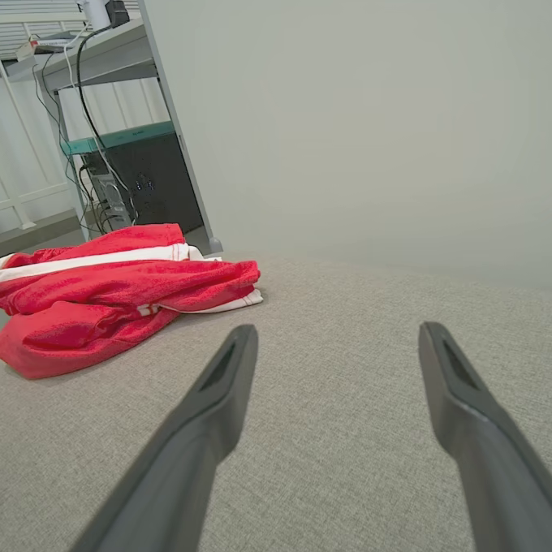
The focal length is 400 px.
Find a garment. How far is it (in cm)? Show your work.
Pixel: (89, 295)
Edge pixels: (9, 320), (255, 263)
Span in pixels = √((255 − 9)² + (320 − 263)²) = 253 px
Actual span ≈ 23.4 cm
Depth = focal length × actual span ÷ span in pixels = 400 × 23.4 ÷ 253 = 37.0 cm
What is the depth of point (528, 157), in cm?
57.2
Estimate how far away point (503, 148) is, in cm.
58.7
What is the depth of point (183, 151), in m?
0.99
